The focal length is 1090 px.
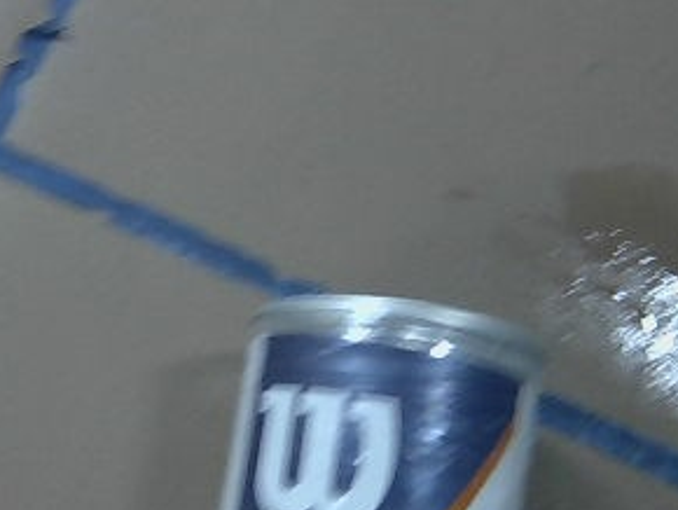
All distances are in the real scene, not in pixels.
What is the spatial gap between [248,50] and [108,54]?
1.75 inches

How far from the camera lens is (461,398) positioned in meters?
0.252

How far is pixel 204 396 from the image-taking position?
0.321 meters

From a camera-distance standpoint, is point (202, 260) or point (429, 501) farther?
point (202, 260)

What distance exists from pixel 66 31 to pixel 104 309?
0.301 ft

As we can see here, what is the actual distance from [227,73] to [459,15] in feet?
0.252

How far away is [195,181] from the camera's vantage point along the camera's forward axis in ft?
1.108

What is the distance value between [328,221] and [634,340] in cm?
9.9

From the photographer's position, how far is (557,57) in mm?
363

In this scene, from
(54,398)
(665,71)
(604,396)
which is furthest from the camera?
(665,71)

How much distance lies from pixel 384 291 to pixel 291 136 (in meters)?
0.057

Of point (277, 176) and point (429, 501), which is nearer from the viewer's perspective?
point (429, 501)

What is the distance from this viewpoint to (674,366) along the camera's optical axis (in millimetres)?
341

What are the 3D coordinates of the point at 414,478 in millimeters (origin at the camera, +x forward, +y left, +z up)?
(246, -17, -50)

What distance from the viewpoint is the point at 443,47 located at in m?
0.359

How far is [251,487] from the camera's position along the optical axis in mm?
258

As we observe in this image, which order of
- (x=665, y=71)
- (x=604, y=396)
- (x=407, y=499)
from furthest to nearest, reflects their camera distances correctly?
(x=665, y=71), (x=604, y=396), (x=407, y=499)

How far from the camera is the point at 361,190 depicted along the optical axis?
0.344m

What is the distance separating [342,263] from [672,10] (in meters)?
0.137

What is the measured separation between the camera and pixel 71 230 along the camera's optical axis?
0.329 m

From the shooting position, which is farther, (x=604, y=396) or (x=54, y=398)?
(x=604, y=396)

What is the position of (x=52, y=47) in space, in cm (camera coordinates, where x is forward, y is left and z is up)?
(34.4, 9.1, 6.6)

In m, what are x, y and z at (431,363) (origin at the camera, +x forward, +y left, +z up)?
(0.252, -0.021, -0.025)
